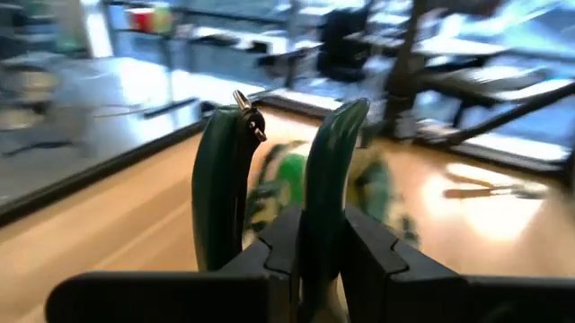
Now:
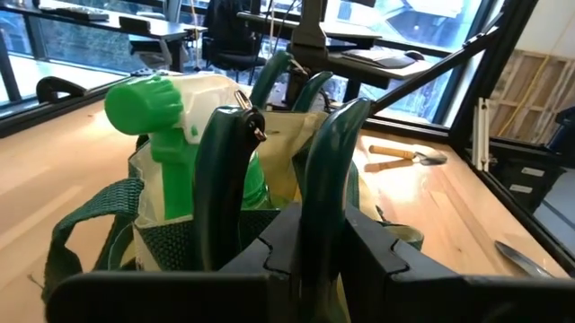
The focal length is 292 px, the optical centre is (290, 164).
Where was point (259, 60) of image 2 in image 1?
[368, 73]
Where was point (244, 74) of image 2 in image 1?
[352, 86]
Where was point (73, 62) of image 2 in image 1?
[211, 74]
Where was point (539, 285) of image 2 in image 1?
on the gripper
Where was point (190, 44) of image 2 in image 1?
[305, 59]
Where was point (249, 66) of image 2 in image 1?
[356, 79]
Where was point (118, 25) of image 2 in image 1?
[247, 47]
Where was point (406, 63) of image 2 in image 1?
[526, 83]
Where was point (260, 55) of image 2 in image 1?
[370, 67]
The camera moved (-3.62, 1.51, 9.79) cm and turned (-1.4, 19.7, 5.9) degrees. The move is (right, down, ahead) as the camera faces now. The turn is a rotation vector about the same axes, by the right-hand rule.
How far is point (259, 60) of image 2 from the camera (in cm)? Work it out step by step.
Match in image 1: (368, 73)
Lens distortion: small
Corrected for the turn = (368, 73) rotated by (1.4, -19.7, -5.9) degrees = (256, 65)
Disparity in y = 65 - 60 = 5 px, too small to triangulate
Depth by eye ~ 287.3 cm
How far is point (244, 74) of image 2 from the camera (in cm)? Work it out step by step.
Match in image 1: (352, 86)
Lens distortion: small
Corrected for the turn = (352, 86) rotated by (1.4, -19.7, -5.9) degrees = (242, 78)
Disparity in y = 78 - 74 = 4 px, too small to triangulate
Depth by eye ~ 292.8 cm
